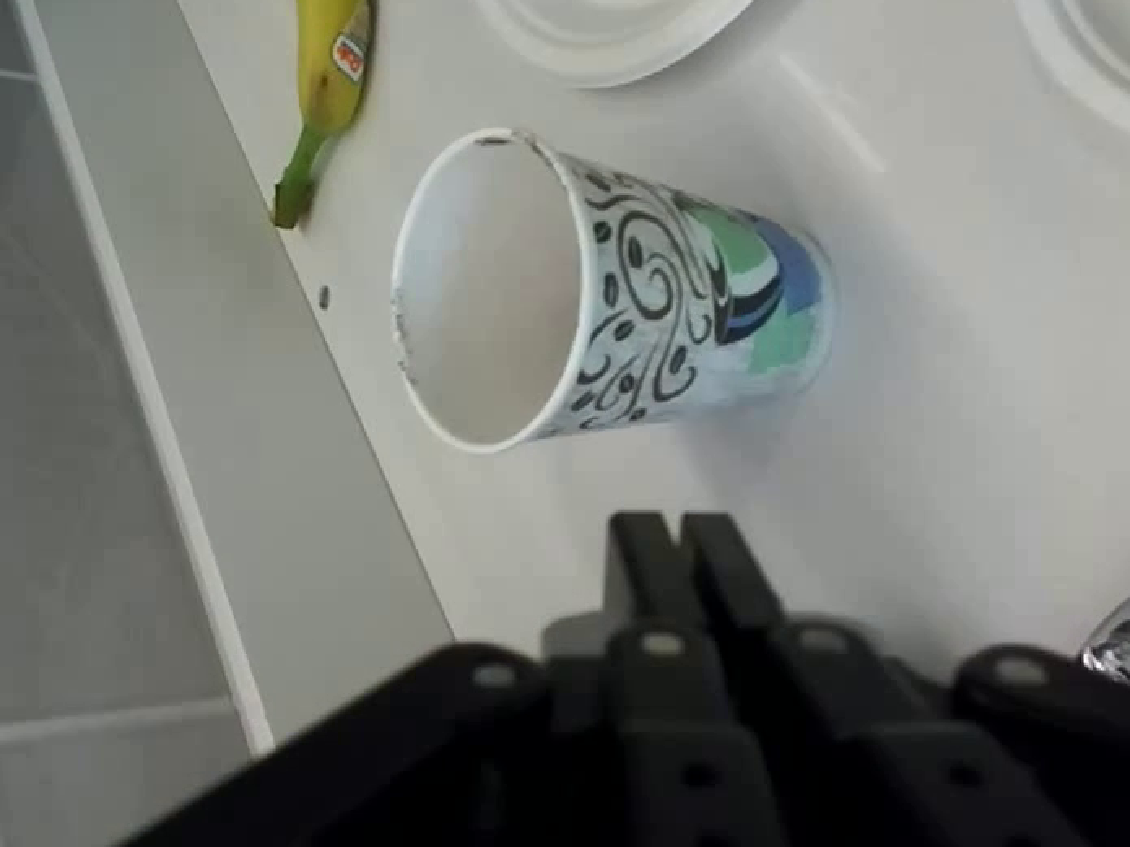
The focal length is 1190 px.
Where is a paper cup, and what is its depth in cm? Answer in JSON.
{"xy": [612, 303], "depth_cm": 29.1}
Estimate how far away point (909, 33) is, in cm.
33.9
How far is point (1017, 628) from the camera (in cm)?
31.6
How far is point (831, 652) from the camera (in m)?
0.13
